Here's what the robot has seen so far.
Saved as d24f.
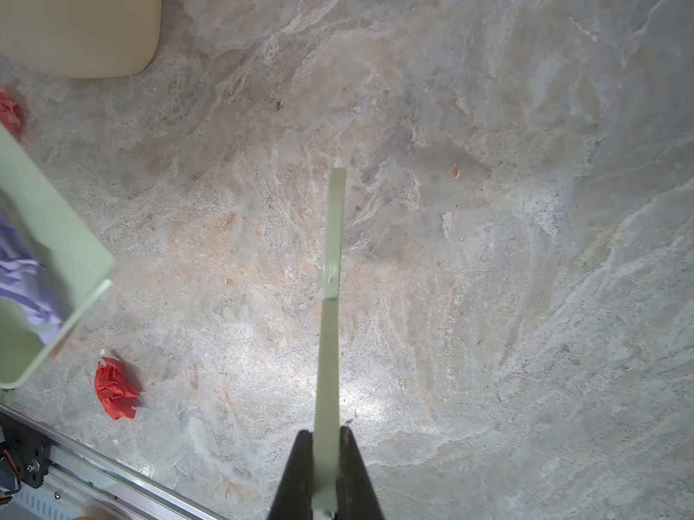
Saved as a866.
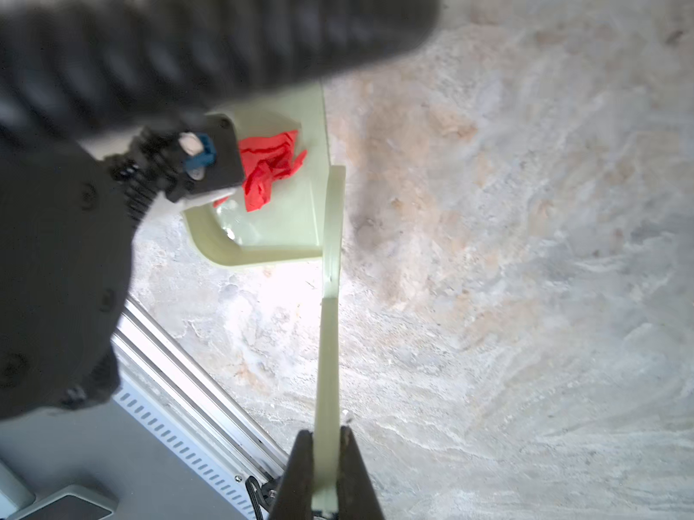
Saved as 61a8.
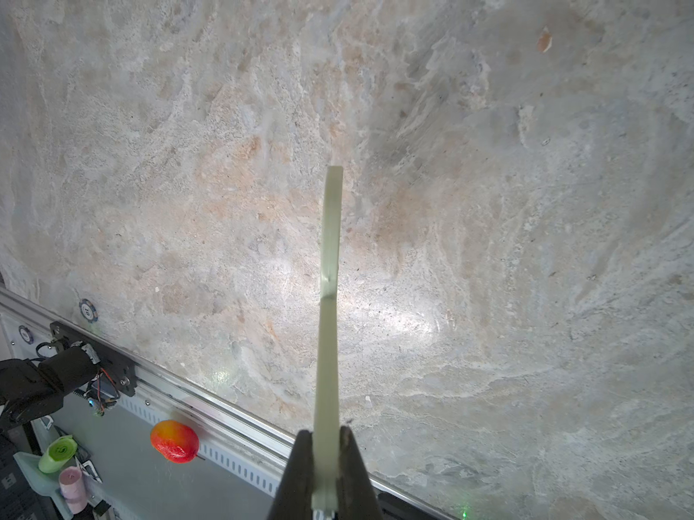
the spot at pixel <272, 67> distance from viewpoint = 25.3 centimetres.
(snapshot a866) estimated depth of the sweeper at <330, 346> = 10.0 centimetres.
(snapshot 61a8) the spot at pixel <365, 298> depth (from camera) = 28.3 centimetres.
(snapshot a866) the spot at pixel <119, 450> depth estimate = 34.7 centimetres.
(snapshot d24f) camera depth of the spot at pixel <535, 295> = 26.3 centimetres.
